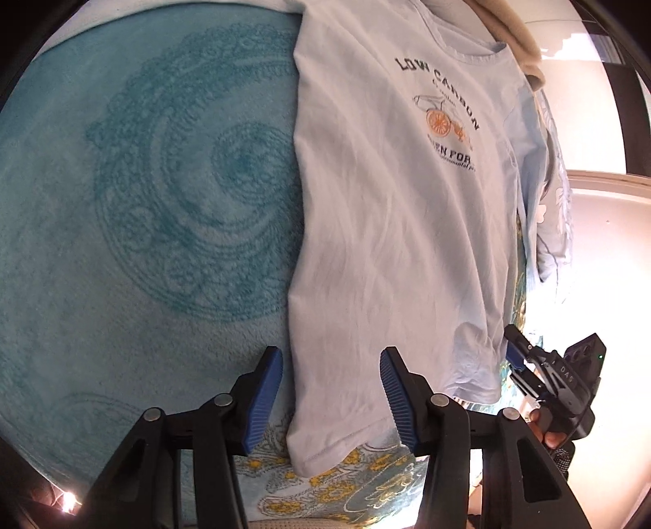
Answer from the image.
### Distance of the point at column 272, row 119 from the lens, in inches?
Somewhere near 4.0 in.

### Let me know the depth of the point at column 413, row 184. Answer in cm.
It's about 16.2 cm away.

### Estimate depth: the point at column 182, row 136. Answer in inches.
About 3.2 in from the camera.

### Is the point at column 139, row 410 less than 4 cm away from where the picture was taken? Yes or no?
No.

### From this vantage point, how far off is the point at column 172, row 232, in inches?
I'd say 3.5 in.

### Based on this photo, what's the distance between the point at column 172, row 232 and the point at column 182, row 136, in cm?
My estimate is 4.4 cm.

